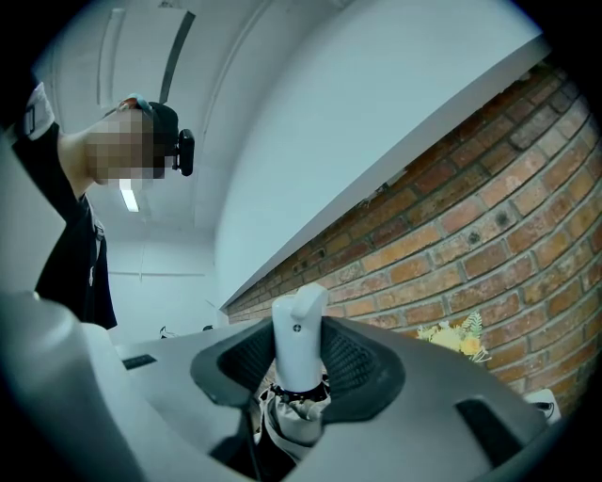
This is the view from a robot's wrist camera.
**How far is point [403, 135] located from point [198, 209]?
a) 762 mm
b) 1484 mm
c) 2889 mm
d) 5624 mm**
c)

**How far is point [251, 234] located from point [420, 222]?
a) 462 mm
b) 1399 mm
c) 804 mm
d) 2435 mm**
c)

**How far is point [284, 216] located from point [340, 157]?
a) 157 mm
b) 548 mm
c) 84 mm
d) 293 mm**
d)

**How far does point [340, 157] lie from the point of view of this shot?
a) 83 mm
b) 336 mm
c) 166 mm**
b)

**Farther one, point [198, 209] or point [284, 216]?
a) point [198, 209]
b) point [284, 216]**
a)

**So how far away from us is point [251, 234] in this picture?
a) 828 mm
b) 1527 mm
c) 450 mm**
a)

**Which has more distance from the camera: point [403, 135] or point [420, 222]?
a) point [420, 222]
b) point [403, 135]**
a)

